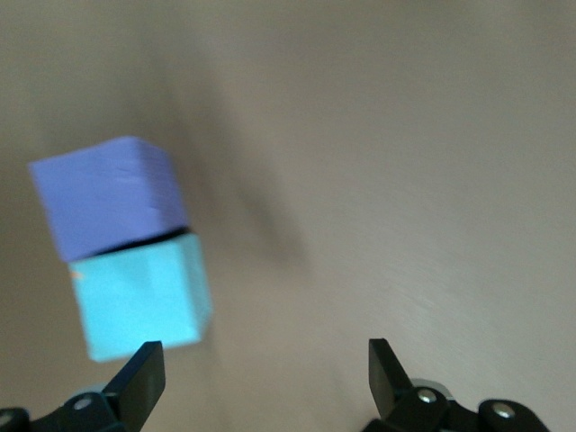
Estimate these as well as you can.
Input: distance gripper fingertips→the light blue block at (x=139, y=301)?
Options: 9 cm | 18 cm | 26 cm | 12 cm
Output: 9 cm
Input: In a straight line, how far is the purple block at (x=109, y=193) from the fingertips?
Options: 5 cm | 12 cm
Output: 12 cm
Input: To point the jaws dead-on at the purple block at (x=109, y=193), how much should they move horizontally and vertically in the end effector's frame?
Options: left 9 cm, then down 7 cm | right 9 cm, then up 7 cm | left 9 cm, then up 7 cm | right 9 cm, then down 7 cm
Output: left 9 cm, then up 7 cm
